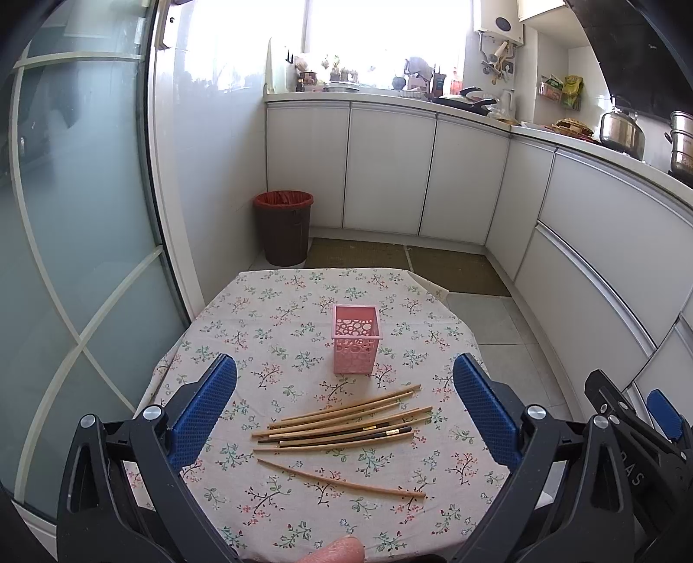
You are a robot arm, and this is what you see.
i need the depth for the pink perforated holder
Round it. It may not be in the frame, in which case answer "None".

15 in.

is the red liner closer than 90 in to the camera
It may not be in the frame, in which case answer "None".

Yes.

